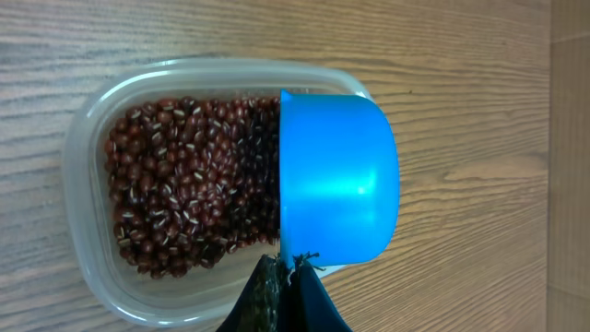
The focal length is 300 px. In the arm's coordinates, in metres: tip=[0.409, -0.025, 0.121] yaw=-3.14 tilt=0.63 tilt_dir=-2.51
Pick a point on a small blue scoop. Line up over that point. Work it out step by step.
Small blue scoop: pixel (348, 204)
Going straight down, the gripper lands at: (218, 218)
Offset right in the picture ≈ 0.028 m
Offset up in the picture ≈ 0.019 m
Picture right, in the arm's axes = (cos(yaw), sin(yaw)) = (cos(-3.14), sin(-3.14)) = (-1.000, -0.002)
Picture up, in the arm's axes = (-sin(yaw), cos(yaw)) = (0.002, -1.000)
Move = offset right × picture right + offset up × picture up = 0.028 × (-1.000, -0.002) + 0.019 × (0.002, -1.000) = (-0.028, -0.019) m
New position = tip + move = (0.409, -0.025) + (-0.028, -0.019) = (0.381, -0.044) m
Distance to move = √((-0.028)² + (-0.019)²) = 0.034 m
Lined up to begin with (within 0.02 m)? 0.034 ≥ 0.02, so no
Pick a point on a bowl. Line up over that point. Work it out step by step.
Bowl: pixel (191, 300)
Going straight down, the gripper lands at: (218, 218)
Offset right in the picture ≈ -0.007 m
Offset up in the picture ≈ -0.066 m
Picture right, in the arm's axes = (cos(yaw), sin(yaw)) = (cos(-3.14), sin(-3.14)) = (-1.000, -0.002)
Picture up, in the arm's axes = (-sin(yaw), cos(yaw)) = (0.002, -1.000)
Move = offset right × picture right + offset up × picture up = -0.007 × (-1.000, -0.002) + (-0.066) × (0.002, -1.000) = (0.007, 0.066) m
New position = tip + move = (0.409, -0.025) + (0.007, 0.066) = (0.416, 0.041) m
Distance to move = √(0.007² + 0.066²) = 0.066 m
Lined up to begin with (within 0.02 m)? 0.066 ≥ 0.02, so no
